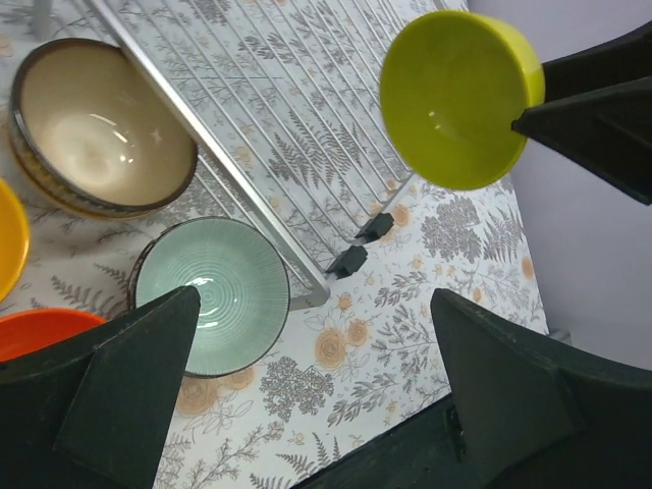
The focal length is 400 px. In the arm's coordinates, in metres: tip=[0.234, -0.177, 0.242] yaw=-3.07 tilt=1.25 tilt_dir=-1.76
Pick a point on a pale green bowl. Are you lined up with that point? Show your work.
Pale green bowl: pixel (218, 255)
Where the gripper would land if lowered straight down: (147, 330)
Gap right in the picture ≈ 0.030 m
Gap up in the picture ≈ 0.055 m
Picture right, in the arm's axes = (cos(yaw), sin(yaw)) = (cos(-3.07), sin(-3.07)) = (-0.997, -0.072)
Picture up, in the arm's axes = (-sin(yaw), cos(yaw)) = (0.072, -0.997)
Move = gap right × picture right + gap up × picture up = 0.030 × (-0.997, -0.072) + 0.055 × (0.072, -0.997) = (-0.026, -0.057) m
Goal = tip + move = (0.234, -0.177) + (-0.026, -0.057) = (0.208, -0.234) m
Length of the move = √((-0.026)² + (-0.057)²) = 0.063 m
Lined up (within 0.02 m)? 0.063 ≥ 0.02, so no
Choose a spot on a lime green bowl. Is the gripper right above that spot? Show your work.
Lime green bowl: pixel (460, 75)
Where the gripper would land if lowered straight down: (147, 330)
Gap right in the picture ≈ 0.127 m
Gap up in the picture ≈ 0.166 m
Picture right, in the arm's axes = (cos(yaw), sin(yaw)) = (cos(-3.07), sin(-3.07)) = (-0.997, -0.072)
Picture up, in the arm's axes = (-sin(yaw), cos(yaw)) = (0.072, -0.997)
Move = gap right × picture right + gap up × picture up = 0.127 × (-0.997, -0.072) + 0.166 × (0.072, -0.997) = (-0.115, -0.175) m
Goal = tip + move = (0.234, -0.177) + (-0.115, -0.175) = (0.119, -0.352) m
Length of the move = √((-0.115)² + (-0.175)²) = 0.209 m
Lined up (within 0.02 m)? 0.209 ≥ 0.02, so no
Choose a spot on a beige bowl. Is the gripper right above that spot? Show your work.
Beige bowl: pixel (98, 142)
Where the gripper would land if lowered straight down: (147, 330)
Gap right in the picture ≈ -0.061 m
Gap up in the picture ≈ 0.127 m
Picture right, in the arm's axes = (cos(yaw), sin(yaw)) = (cos(-3.07), sin(-3.07)) = (-0.997, -0.072)
Picture up, in the arm's axes = (-sin(yaw), cos(yaw)) = (0.072, -0.997)
Move = gap right × picture right + gap up × picture up = -0.061 × (-0.997, -0.072) + 0.127 × (0.072, -0.997) = (0.070, -0.122) m
Goal = tip + move = (0.234, -0.177) + (0.070, -0.122) = (0.304, -0.299) m
Length of the move = √(0.070² + (-0.122)²) = 0.141 m
Lined up (within 0.02 m)? 0.141 ≥ 0.02, so no
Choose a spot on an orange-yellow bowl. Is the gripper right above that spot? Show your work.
Orange-yellow bowl: pixel (16, 228)
Where the gripper would land if lowered straight down: (147, 330)
Gap right in the picture ≈ -0.096 m
Gap up in the picture ≈ 0.051 m
Picture right, in the arm's axes = (cos(yaw), sin(yaw)) = (cos(-3.07), sin(-3.07)) = (-0.997, -0.072)
Picture up, in the arm's axes = (-sin(yaw), cos(yaw)) = (0.072, -0.997)
Move = gap right × picture right + gap up × picture up = -0.096 × (-0.997, -0.072) + 0.051 × (0.072, -0.997) = (0.099, -0.044) m
Goal = tip + move = (0.234, -0.177) + (0.099, -0.044) = (0.333, -0.221) m
Length of the move = √(0.099² + (-0.044)²) = 0.108 m
Lined up (within 0.02 m)? 0.108 ≥ 0.02, so no
